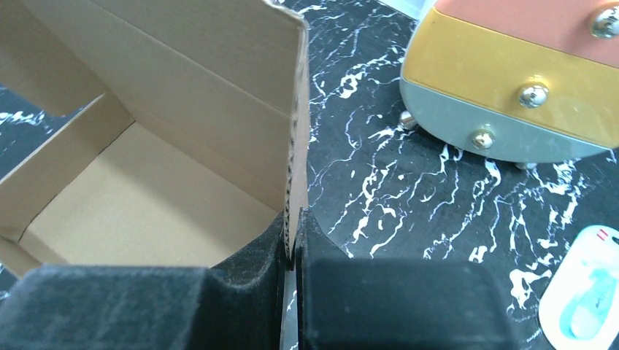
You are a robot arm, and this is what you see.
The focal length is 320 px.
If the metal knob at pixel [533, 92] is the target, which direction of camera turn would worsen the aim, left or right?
Left
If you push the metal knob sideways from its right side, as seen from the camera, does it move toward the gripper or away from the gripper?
Toward the gripper
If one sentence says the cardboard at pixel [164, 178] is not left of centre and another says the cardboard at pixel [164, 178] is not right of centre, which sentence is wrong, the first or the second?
The first
